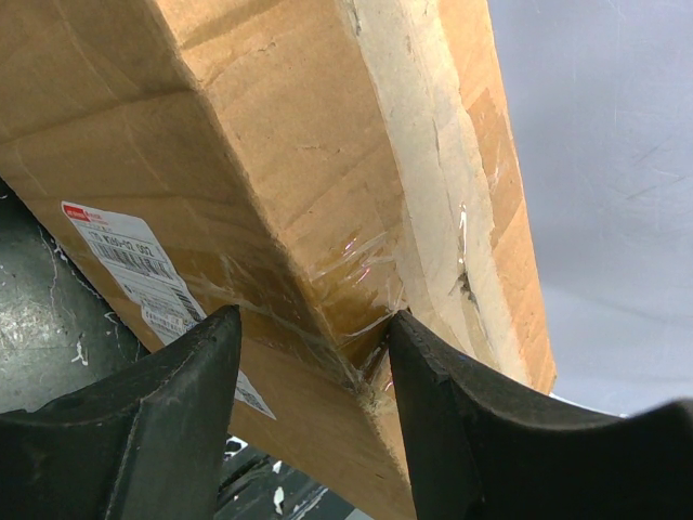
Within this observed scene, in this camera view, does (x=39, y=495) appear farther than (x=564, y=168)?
No

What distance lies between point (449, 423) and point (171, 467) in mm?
49

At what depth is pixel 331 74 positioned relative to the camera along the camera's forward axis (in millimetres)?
113

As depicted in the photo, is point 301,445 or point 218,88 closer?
point 218,88

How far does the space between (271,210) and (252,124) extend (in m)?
0.019

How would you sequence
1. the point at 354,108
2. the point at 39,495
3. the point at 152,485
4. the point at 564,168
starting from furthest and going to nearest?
1. the point at 564,168
2. the point at 354,108
3. the point at 152,485
4. the point at 39,495

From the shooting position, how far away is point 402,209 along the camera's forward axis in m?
0.142

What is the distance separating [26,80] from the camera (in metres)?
0.130

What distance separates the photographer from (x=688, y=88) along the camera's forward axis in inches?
21.96

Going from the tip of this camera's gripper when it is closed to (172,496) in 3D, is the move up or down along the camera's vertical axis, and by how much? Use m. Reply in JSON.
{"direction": "down", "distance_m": 0.023}

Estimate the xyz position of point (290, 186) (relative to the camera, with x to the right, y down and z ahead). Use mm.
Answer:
(-13, -17, 108)

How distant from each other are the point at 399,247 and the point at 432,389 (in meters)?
0.061

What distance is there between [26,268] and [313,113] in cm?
22.2

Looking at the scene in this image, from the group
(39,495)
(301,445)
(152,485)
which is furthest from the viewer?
(301,445)

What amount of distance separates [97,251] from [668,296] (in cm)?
68.6

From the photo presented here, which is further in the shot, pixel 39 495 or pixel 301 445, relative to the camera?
pixel 301 445

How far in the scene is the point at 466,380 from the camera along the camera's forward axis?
88 mm

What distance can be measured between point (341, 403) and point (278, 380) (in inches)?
1.25

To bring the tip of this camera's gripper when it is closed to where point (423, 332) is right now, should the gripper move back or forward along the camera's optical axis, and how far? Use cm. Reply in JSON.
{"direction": "back", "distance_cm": 2.8}

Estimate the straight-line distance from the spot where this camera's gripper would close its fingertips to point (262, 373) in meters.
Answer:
0.042

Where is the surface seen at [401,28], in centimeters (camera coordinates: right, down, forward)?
(1.5, -6.4, 13.0)

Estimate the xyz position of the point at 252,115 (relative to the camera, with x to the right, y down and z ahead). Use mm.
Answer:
(-20, -30, 97)

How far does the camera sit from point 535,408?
0.236 ft

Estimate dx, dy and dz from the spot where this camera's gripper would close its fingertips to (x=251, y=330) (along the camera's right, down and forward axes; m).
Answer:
(-0.021, 0.004, 0.006)

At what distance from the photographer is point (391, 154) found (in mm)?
135

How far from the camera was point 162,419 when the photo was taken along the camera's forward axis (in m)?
0.075

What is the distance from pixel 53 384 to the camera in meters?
0.264
